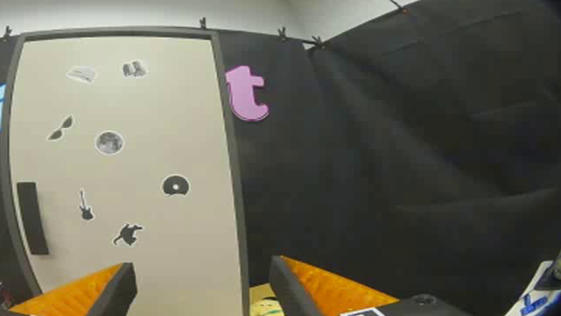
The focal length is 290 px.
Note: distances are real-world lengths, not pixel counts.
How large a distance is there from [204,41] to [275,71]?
88.5 cm

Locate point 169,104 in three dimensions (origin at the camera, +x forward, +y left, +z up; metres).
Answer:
(0.444, 0.181, 0.106)

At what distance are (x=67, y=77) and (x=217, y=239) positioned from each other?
0.41 metres

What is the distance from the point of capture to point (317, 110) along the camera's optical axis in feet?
4.76

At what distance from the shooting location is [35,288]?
282 millimetres

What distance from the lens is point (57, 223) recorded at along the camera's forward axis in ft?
1.05

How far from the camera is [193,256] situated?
0.44 metres

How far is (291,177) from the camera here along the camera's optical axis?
4.237ft

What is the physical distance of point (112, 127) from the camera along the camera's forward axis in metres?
0.39

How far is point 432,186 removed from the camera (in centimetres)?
106.4

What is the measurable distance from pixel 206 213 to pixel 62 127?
287 millimetres

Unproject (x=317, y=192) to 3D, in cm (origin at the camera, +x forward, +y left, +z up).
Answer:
(136.0, -18.0, -18.5)

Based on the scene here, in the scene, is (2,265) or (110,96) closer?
(110,96)

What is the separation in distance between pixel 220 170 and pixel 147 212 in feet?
0.49

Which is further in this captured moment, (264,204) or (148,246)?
(264,204)

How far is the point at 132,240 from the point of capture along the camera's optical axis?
38.6cm

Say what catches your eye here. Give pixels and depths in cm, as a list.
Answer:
- tall pale cabinet (131, 191): 39.4 cm
- dark vertical handle (32, 218): 29.0 cm

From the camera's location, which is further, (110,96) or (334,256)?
(334,256)
